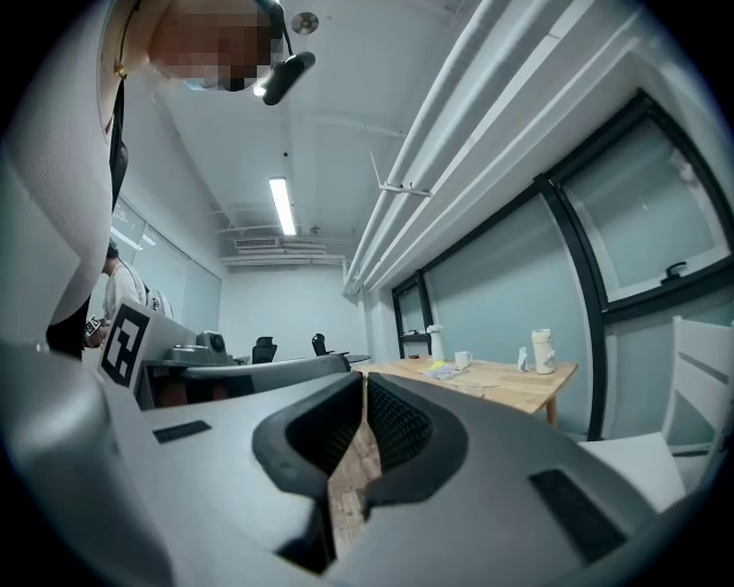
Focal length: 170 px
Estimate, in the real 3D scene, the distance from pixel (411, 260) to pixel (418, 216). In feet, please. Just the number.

1.8

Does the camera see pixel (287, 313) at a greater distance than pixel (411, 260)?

Yes.

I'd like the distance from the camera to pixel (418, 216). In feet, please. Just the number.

4.8

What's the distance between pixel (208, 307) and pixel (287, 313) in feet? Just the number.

5.0

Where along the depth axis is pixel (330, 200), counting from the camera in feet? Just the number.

8.8

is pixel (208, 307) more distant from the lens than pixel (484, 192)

Yes.

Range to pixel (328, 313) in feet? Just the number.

11.7

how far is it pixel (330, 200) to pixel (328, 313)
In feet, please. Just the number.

7.2

